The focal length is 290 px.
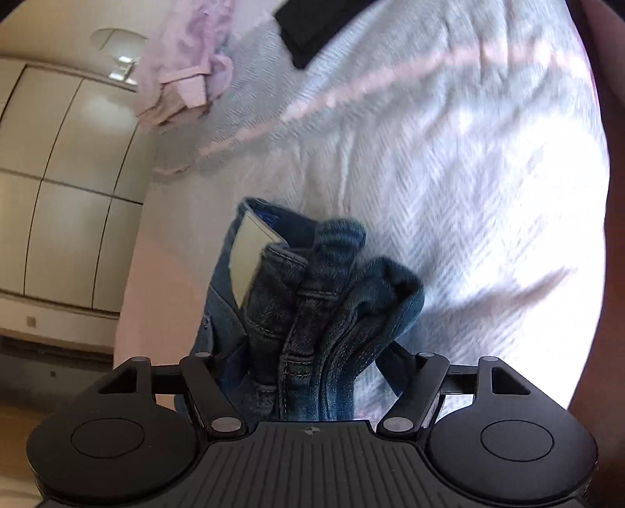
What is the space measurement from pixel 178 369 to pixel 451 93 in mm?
211

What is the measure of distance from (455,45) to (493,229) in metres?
0.140

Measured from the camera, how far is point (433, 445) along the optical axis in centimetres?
4.9

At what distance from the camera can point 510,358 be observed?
0.113 metres

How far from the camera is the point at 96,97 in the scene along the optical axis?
1.442 m

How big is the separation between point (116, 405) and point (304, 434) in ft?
0.155

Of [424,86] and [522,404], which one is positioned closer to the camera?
[522,404]

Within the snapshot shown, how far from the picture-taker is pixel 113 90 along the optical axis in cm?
148.9

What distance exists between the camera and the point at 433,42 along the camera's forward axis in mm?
151

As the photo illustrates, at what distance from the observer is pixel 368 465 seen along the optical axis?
0.046 m

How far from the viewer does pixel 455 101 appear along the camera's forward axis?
5.68 inches

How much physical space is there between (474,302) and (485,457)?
0.108 meters

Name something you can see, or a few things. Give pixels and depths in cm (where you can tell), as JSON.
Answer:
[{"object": "crumpled pink garment", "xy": [183, 66], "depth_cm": 49.3}, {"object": "white textured bedspread", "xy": [449, 175]}, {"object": "jeans", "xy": [312, 312]}]

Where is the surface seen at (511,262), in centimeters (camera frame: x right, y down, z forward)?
(10.5, -0.5, 12.0)

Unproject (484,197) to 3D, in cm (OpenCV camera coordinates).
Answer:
(9.9, -4.1, 13.2)

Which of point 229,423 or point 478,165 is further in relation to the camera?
point 478,165

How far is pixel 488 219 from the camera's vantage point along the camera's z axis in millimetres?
130

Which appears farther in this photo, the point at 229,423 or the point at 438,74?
the point at 438,74
